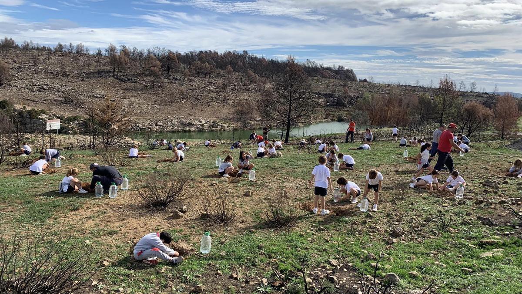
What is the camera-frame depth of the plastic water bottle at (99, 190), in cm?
757.4
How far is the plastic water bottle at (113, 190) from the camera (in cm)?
760.5
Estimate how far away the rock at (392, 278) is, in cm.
427.7
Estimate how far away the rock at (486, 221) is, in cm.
635.5
